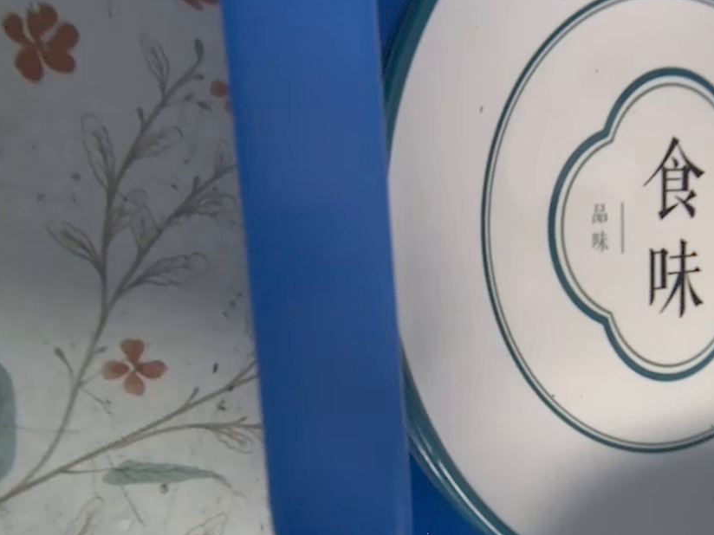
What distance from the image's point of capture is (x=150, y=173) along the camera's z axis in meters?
0.173

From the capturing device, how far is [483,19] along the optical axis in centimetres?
14.6

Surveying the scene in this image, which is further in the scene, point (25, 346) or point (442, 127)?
point (25, 346)

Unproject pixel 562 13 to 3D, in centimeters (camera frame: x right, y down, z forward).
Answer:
(5.5, -6.3, 15.3)

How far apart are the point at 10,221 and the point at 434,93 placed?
11.1 cm

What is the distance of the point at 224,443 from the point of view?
17.6cm

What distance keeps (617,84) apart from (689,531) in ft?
0.409

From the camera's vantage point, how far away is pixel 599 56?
0.519 ft

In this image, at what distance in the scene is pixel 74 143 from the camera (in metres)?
0.171

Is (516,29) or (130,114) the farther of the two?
(130,114)

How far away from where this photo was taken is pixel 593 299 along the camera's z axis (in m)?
0.159

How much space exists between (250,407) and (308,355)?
0.103 m

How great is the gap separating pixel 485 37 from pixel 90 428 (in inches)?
5.57

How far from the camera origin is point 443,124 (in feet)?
0.478

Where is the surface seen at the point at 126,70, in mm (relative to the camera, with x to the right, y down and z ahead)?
(-57, -47, 172)

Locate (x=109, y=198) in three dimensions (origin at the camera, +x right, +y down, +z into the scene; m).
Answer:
(-0.062, -0.016, 0.172)

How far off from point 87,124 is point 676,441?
186 millimetres

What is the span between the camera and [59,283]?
0.170 meters

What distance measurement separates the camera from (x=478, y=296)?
15.0 cm

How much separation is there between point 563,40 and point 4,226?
0.151m

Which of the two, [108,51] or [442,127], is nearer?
[442,127]
